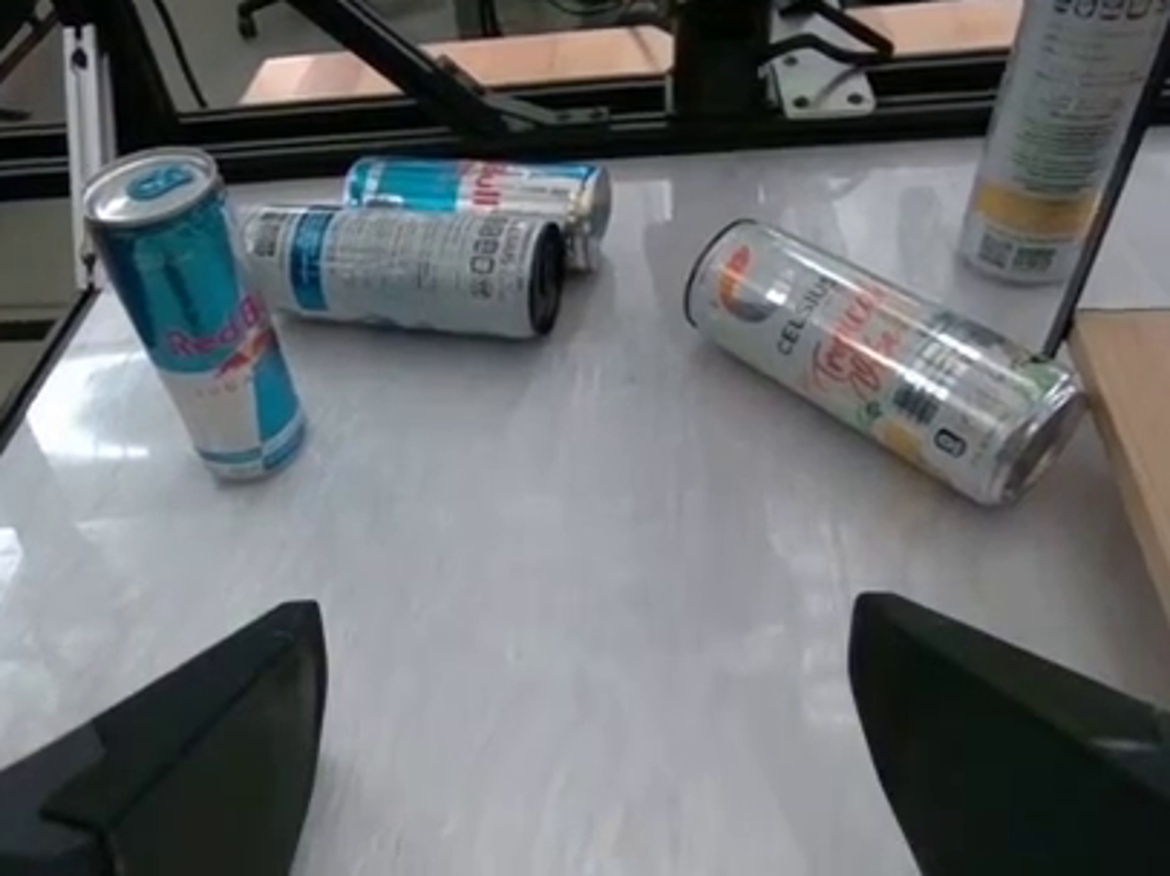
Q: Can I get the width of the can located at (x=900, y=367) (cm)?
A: 5.3
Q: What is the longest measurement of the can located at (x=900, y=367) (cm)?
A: 15.9
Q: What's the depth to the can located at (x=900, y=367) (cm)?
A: 34.9
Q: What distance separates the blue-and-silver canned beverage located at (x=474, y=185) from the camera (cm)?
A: 46.3
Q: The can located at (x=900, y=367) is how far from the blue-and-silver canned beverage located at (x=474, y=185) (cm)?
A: 22.5
